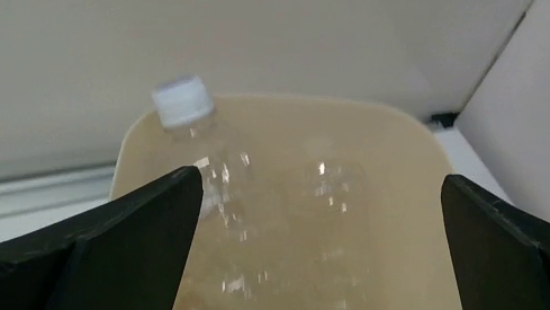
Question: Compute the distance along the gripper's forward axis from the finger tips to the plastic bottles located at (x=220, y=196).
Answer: 8.7 cm

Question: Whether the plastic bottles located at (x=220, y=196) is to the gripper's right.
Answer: nope

